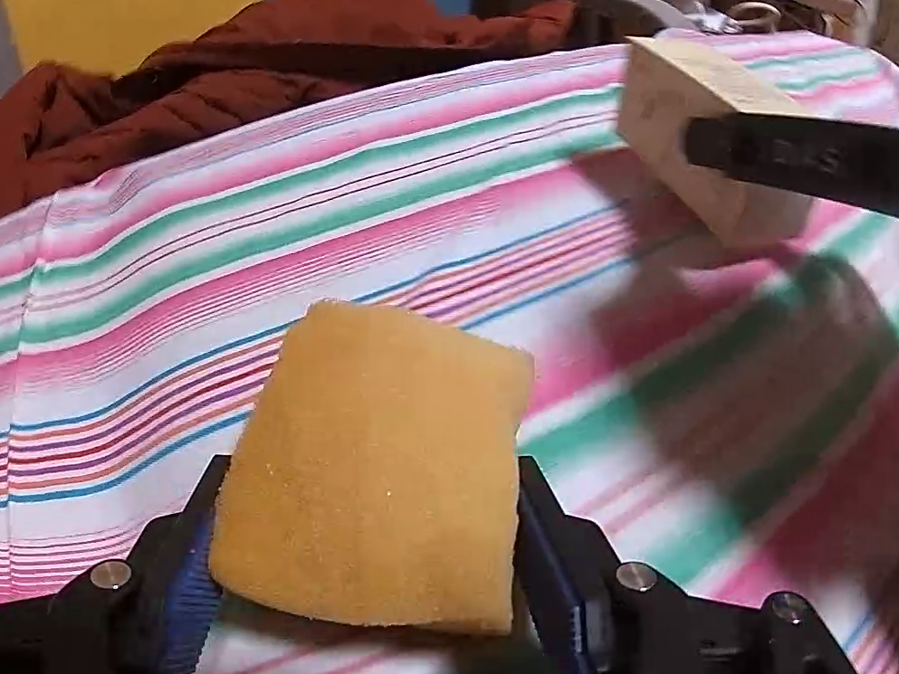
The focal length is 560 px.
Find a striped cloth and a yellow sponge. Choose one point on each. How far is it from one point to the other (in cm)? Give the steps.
Striped cloth: at (19, 394), depth ≈ 17.5 cm
Yellow sponge: at (366, 500), depth ≈ 9.5 cm
Gap in the image plane ≈ 12.9 cm
Depth gap = 17.5 − 9.5 = 8.0 cm
Total distance = √(gap in the image plane² + depth gap²) = √(12.9² + 8.0²) = 15.2 cm
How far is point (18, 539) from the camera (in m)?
0.130
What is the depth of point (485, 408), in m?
0.109
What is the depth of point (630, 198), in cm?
22.5
